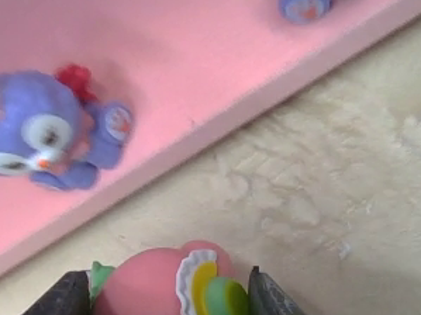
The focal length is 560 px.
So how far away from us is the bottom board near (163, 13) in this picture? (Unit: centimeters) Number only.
20.6
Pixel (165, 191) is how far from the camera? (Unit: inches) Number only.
8.6
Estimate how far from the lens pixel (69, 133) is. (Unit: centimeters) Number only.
16.8
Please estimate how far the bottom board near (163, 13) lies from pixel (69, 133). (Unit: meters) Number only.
0.064
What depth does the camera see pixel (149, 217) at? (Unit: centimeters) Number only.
21.9
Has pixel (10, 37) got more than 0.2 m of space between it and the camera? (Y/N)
Y
